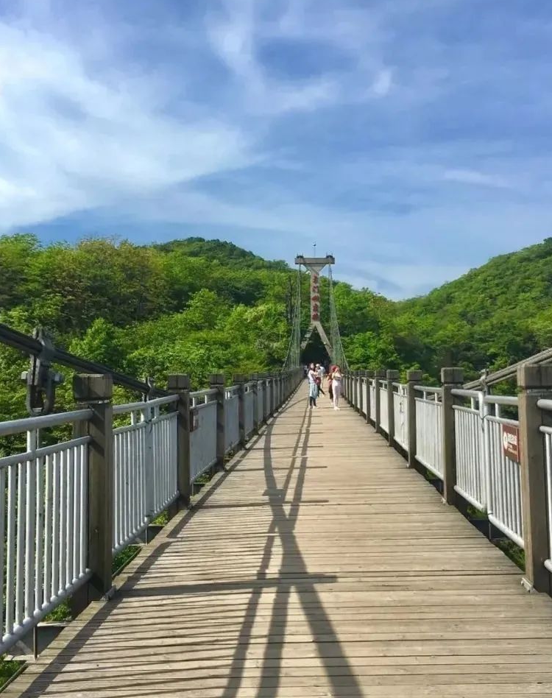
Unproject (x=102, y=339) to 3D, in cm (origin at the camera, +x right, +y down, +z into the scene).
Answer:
(-1024, -61, 4305)

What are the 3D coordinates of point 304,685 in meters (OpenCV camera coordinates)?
(0.10, 1.21, 2.70)

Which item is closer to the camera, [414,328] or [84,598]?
[84,598]

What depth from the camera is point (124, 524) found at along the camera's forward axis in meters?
4.25

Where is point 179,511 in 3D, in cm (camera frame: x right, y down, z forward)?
(-80, 134, 614)

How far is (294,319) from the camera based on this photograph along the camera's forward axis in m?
56.0

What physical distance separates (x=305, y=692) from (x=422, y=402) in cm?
484

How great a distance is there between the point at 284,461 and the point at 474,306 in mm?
61300

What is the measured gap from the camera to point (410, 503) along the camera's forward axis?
6319 millimetres

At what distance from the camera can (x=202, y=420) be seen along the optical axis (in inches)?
279

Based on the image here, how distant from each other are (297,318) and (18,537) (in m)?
52.4

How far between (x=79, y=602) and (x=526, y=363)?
2550 millimetres

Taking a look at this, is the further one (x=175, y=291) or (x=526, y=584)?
(x=175, y=291)

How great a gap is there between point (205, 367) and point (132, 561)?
37.5 meters

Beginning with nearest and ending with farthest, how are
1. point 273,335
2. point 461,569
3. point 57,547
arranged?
point 57,547, point 461,569, point 273,335

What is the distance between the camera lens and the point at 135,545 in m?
6.33

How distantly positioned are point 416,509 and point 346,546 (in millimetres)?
1416

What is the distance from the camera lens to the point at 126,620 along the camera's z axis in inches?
138

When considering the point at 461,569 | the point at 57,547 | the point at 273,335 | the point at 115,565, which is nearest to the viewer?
the point at 57,547

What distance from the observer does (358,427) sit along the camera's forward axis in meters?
14.5

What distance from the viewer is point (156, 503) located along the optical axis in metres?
5.11

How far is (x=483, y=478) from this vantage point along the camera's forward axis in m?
4.84

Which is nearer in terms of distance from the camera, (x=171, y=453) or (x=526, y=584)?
(x=526, y=584)
